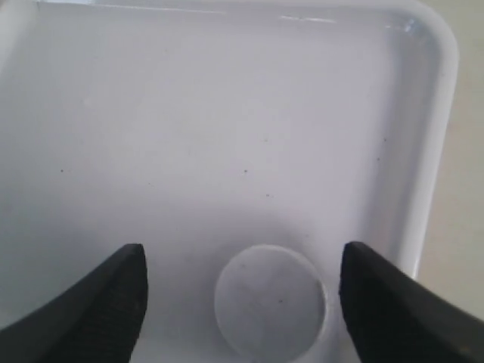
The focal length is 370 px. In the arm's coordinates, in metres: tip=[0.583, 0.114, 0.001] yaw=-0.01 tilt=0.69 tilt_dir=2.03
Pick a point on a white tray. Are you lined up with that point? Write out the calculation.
White tray: at (200, 131)
Going straight down, the gripper lands at: (269, 270)
Error right in the picture: about -0.034 m
Error up in the picture: about 0.063 m
Picture right, in the arm's axes = (cos(yaw), sin(yaw)) = (cos(-0.01), sin(-0.01)) = (1.000, -0.010)
Picture up, in the arm's axes = (-sin(yaw), cos(yaw)) = (0.010, 1.000)
Move = error right * picture right + error up * picture up = -0.034 * (1.000, -0.010) + 0.063 * (0.010, 1.000) = (-0.033, 0.063) m
New position = tip + move = (0.583, 0.114) + (-0.033, 0.063) = (0.550, 0.177) m
Length of the move = sqrt((-0.033)^2 + 0.063^2) = 0.071 m
Lined up (within 0.02 m)? 0.071 >= 0.02, so no
